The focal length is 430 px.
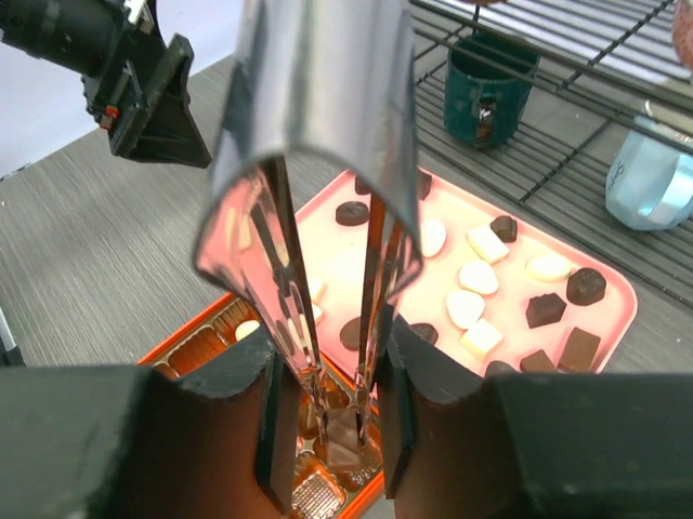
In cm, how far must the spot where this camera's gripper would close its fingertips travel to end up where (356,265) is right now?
26.3

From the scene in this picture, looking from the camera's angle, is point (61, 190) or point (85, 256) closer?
point (85, 256)

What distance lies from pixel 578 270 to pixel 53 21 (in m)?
0.435

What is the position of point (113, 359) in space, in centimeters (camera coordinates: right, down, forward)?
(-21.8, 9.3, 39.0)

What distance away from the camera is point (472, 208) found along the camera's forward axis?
43.1 centimetres

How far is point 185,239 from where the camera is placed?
45.9cm

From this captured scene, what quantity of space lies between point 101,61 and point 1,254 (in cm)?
31.5

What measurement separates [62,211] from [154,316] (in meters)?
0.215

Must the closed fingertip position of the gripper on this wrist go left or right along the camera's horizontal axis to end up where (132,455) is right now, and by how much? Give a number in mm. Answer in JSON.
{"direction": "left", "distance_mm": 16}

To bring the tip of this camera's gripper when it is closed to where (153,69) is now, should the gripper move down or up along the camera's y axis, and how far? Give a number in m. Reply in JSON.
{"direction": "up", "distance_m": 0.153}

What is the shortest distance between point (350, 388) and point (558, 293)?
0.205 m

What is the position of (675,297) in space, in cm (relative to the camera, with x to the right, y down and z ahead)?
(27.8, 3.3, 35.7)

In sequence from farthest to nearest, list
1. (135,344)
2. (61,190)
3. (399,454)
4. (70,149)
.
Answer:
(70,149) → (61,190) → (135,344) → (399,454)

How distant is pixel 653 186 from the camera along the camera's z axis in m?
0.333

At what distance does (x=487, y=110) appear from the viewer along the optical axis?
15.50 inches

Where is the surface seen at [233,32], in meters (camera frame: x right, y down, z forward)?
(-0.197, -0.388, 0.722)

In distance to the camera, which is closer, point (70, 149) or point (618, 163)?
point (618, 163)

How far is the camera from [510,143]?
1.553ft

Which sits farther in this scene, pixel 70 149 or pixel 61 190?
pixel 70 149

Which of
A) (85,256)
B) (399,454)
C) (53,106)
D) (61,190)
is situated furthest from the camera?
(53,106)

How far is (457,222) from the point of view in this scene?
16.75 inches

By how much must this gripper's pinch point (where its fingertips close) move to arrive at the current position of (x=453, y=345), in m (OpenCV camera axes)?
(0.091, 0.055, 0.207)

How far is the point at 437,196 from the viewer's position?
0.447 meters

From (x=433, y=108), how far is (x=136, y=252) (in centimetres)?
38.5

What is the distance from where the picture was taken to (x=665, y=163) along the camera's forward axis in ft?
1.024

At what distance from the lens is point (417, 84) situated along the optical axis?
548mm

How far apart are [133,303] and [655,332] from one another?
1.552ft
